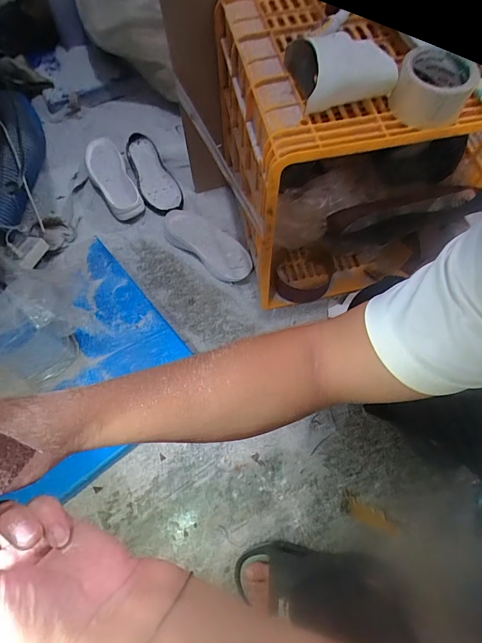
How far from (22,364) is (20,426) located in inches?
23.55

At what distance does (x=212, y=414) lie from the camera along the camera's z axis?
0.321 meters

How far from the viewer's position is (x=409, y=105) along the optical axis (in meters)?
0.519

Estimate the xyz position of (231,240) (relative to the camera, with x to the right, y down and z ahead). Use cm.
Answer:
(-2.6, -21.2, 100.6)

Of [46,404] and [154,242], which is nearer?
[46,404]

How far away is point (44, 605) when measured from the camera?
187 mm

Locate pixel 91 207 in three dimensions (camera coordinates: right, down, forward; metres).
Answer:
(-0.426, -0.323, 1.092)

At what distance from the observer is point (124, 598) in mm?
202

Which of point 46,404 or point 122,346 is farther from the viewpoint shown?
point 122,346

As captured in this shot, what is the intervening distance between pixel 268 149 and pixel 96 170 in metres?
0.733

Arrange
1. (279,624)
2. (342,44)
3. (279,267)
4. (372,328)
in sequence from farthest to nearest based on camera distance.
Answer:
(279,267), (342,44), (372,328), (279,624)

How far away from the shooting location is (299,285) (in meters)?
0.943

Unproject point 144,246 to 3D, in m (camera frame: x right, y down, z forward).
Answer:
(-0.263, -0.204, 1.043)

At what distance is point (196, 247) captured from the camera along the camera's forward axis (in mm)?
989

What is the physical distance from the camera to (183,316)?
950 mm

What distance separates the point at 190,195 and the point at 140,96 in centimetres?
45.0

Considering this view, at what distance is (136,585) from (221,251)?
848mm

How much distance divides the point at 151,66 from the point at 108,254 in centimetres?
57.0

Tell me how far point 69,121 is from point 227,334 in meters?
0.927

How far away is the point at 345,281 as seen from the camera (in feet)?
3.071

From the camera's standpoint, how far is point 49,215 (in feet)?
3.526

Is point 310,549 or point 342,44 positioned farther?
point 310,549

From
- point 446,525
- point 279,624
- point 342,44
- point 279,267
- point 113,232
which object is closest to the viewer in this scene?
point 279,624
